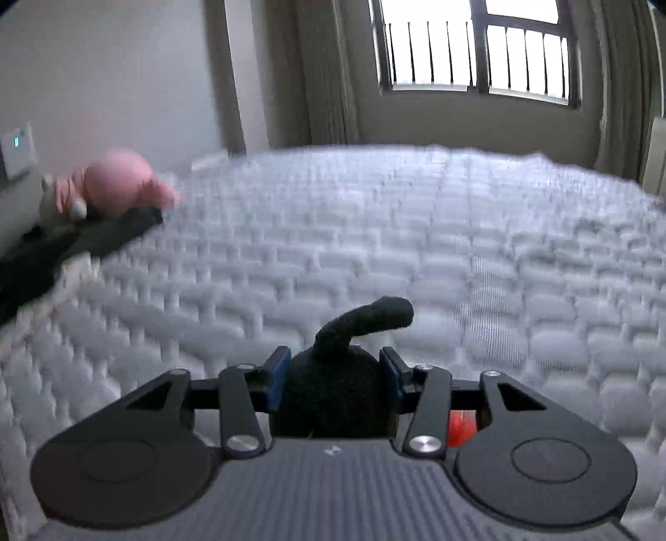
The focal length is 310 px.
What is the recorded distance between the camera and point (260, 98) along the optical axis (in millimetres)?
1473

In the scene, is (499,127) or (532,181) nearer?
(532,181)

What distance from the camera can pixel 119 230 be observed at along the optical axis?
1.866ft

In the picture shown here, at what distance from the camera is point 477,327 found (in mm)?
284

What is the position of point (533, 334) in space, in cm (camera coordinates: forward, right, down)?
(26.3, 20.3, 5.4)

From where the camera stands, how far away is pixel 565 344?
0.24 metres

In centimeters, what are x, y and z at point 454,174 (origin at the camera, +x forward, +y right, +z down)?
(75.5, 32.7, -28.8)

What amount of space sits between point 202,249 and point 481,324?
1.478ft

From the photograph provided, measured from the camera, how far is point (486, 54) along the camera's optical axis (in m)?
1.34

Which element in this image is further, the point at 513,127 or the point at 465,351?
the point at 513,127

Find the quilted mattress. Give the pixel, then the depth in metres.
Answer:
(416, 232), 0.474 metres

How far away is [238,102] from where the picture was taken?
4.369 ft

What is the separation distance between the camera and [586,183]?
0.68 m

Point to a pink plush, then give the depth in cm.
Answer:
[121,183], 68.7 cm

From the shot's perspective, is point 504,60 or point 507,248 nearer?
point 507,248

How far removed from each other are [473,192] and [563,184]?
13.62 inches

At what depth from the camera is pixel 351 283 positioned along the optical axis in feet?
1.23

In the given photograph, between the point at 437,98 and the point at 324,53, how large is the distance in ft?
2.55

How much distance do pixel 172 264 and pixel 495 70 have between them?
201.0cm
